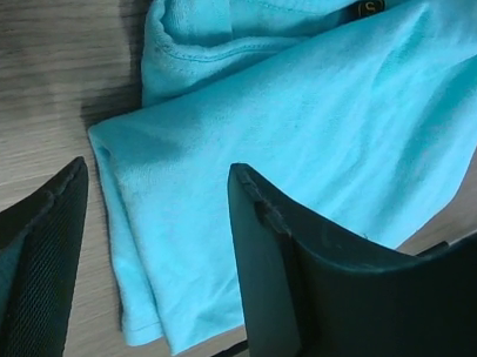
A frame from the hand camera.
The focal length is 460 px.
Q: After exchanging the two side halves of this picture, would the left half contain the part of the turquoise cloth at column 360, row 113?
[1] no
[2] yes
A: 2
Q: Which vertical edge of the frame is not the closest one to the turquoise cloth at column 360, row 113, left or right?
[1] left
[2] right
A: 1
